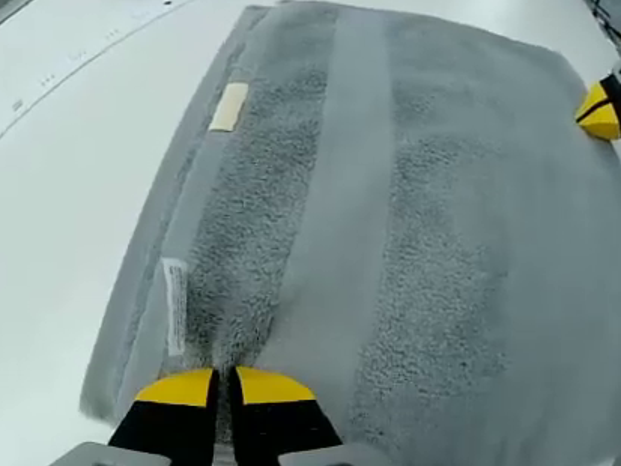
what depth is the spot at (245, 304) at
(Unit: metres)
0.123 m.
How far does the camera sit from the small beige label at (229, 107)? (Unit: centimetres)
17.3 cm.
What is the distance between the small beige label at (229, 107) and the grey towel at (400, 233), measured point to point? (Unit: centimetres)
11.9 cm.
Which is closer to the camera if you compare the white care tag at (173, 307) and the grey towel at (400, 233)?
The white care tag.
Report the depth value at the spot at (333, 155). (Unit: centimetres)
15.6 cm.
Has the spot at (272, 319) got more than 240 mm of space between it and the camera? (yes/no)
No.
